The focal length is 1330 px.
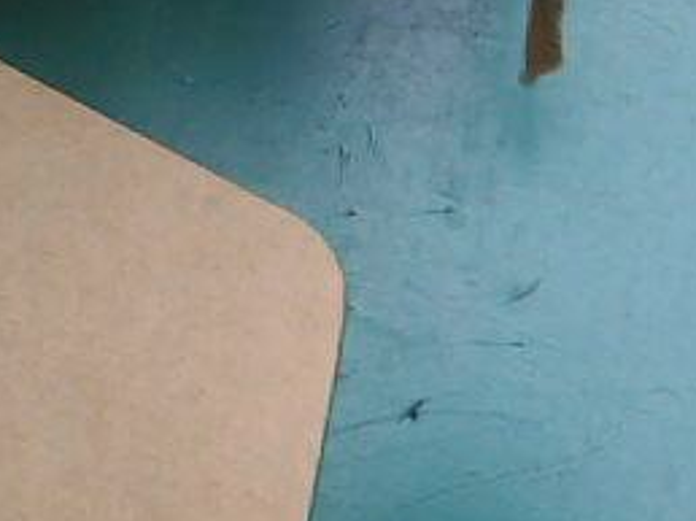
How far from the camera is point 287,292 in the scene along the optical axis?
0.270 metres

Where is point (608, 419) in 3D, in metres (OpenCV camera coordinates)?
(0.052, 0.032, 0.262)

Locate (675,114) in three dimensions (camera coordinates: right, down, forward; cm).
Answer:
(6.8, -3.0, 27.5)

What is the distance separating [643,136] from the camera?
10.79 inches

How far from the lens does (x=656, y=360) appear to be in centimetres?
26.4

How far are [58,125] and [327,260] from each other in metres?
0.062

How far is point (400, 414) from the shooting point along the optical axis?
264 mm

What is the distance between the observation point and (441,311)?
10.57 inches

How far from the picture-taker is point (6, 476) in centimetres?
26.4

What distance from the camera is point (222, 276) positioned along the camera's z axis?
0.271 meters

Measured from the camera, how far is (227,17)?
11.16 inches

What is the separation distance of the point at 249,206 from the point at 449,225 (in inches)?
1.62

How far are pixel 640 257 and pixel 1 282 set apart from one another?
129mm

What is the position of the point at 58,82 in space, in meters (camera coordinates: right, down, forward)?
(-0.060, -0.037, 0.282)

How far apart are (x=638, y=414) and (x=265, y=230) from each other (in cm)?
8.4

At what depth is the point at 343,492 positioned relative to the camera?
0.261 metres

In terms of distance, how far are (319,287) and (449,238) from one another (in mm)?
28

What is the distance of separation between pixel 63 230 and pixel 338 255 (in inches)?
2.21
